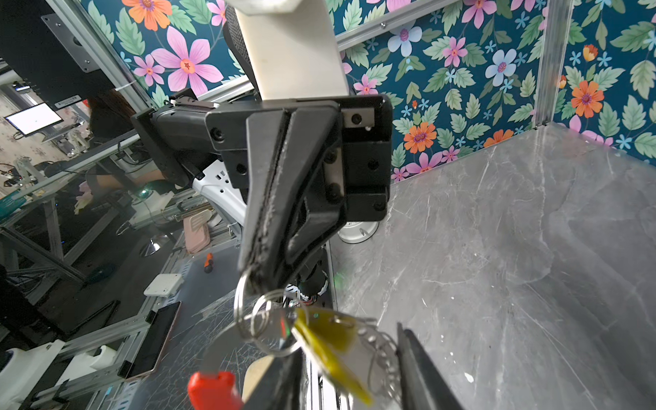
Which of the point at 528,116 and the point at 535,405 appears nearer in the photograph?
the point at 535,405

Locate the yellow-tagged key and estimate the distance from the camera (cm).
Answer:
(325, 344), 8.7 cm

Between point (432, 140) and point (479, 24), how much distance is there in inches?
11.60

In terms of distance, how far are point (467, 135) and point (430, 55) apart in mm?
273

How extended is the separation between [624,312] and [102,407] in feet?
3.22

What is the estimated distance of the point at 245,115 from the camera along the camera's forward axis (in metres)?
0.13

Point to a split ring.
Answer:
(254, 320)

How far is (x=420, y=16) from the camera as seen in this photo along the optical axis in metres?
0.55

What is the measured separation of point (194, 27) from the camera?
56.4cm

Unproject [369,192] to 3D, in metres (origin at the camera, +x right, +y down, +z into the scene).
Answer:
(0.027, -0.007, 0.151)

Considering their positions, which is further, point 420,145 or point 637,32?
point 420,145

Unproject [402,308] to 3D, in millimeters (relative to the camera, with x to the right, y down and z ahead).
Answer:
(147, 185, 465)

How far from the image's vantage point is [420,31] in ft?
1.94

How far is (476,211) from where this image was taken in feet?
1.82

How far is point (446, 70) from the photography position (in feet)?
2.11

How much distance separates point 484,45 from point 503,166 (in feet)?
1.00

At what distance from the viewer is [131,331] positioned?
70.8cm

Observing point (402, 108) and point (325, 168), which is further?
point (402, 108)

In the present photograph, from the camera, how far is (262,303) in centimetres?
8.7
